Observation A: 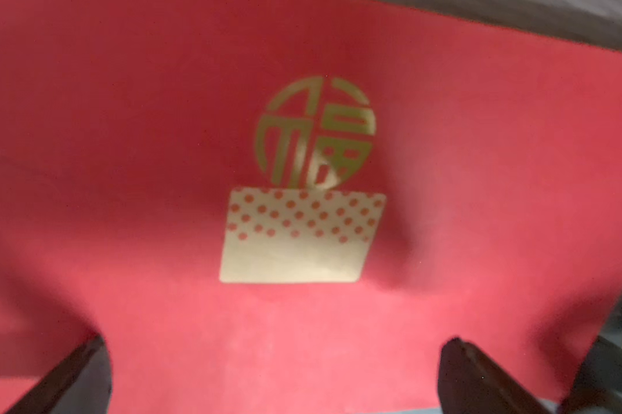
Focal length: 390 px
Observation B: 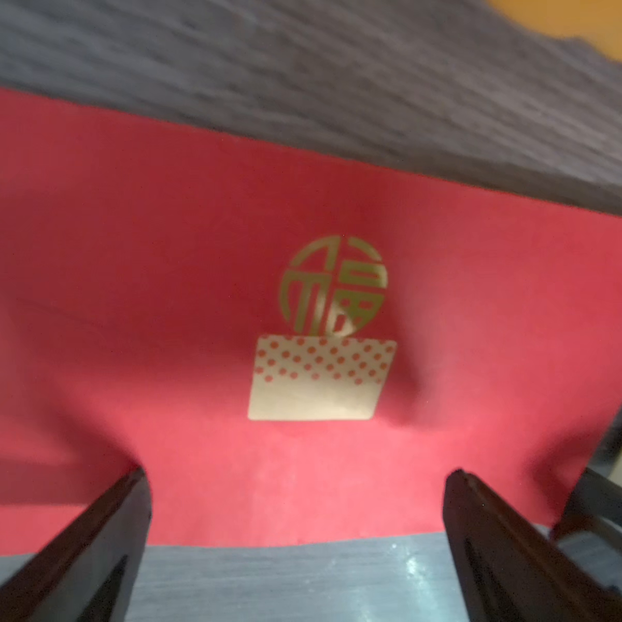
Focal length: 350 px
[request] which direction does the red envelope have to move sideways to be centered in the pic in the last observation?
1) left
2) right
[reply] 2)
